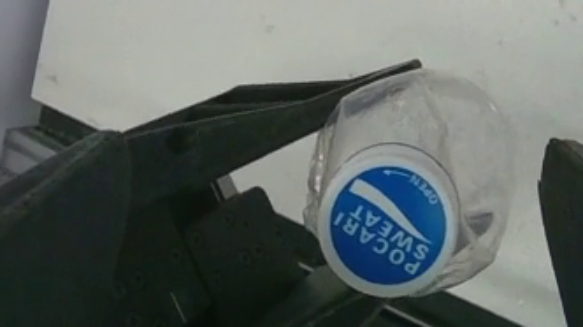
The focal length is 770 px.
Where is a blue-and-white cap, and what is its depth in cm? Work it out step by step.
Position in the image: (387, 220)
Edge pixels: (388, 145), (388, 296)
Size in pixels = 296 - 145 = 151 px
Actual size ≈ 3.1 cm
Depth = focal length · actual size / size in pixels = 770 · 3.1 / 151 = 15.8 cm
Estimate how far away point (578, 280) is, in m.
0.124
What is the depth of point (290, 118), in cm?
23.2
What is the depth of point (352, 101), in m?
0.223
